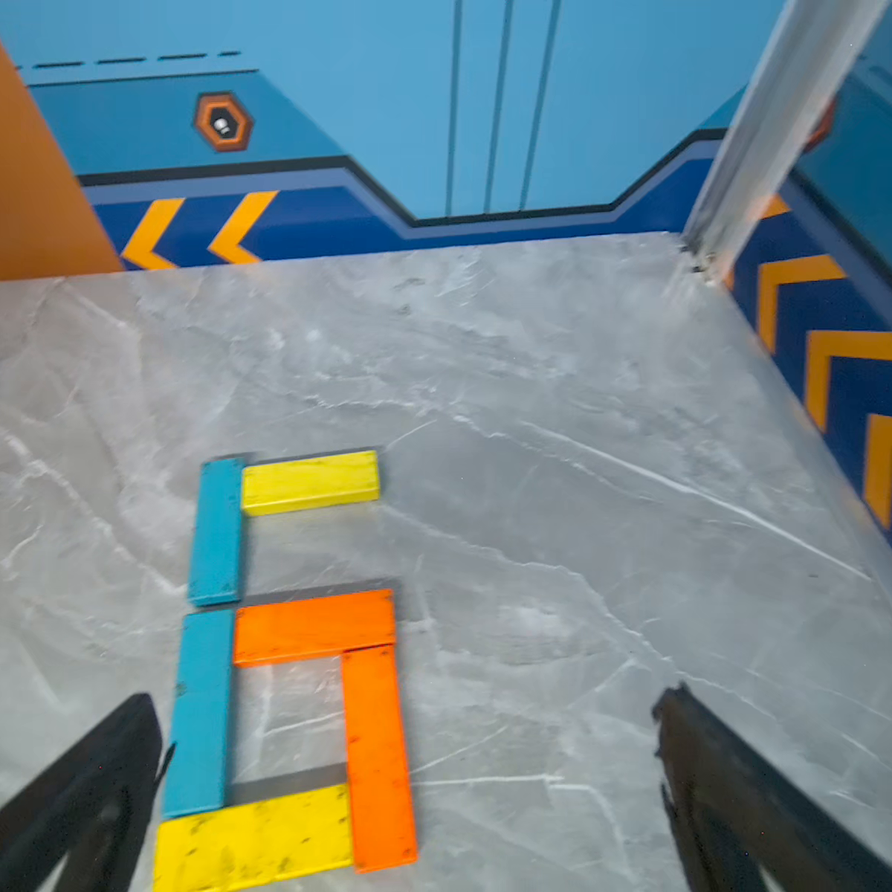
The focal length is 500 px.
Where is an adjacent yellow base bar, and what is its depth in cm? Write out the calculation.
Position in the image: (244, 847)
Edges: (156, 864), (349, 825)
Span in the image = √((349 − 156)² + (864 − 825)²) = 197 px
Actual span ≈ 8.9 cm
Distance from the camera = focal length × actual span / span in the image = 500 × 8.9 / 197 = 22.6 cm
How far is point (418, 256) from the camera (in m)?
0.483
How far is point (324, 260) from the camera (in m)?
0.482
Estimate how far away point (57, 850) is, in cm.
6.9
